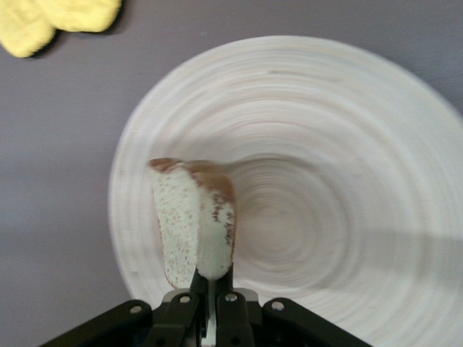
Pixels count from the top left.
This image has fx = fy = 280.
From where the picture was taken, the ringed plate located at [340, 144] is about twenty-one centimetres away.
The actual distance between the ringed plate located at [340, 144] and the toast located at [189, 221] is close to thirteen centimetres.
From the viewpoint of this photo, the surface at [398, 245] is twenty centimetres away.
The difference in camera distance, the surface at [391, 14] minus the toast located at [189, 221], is five centimetres.
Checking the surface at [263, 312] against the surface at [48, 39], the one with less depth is the surface at [263, 312].
